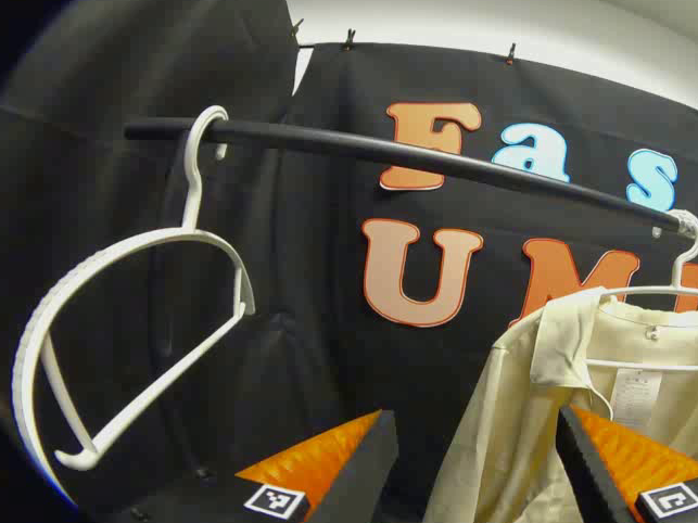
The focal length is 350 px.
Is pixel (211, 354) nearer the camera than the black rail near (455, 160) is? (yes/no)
No.

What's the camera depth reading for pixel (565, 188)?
243 millimeters.

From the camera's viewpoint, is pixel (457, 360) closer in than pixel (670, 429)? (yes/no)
No.

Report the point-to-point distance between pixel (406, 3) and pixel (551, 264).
1411 millimeters.

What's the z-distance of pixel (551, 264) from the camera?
875 millimeters.

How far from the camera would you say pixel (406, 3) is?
1138 millimeters.

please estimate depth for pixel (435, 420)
1007 millimeters.

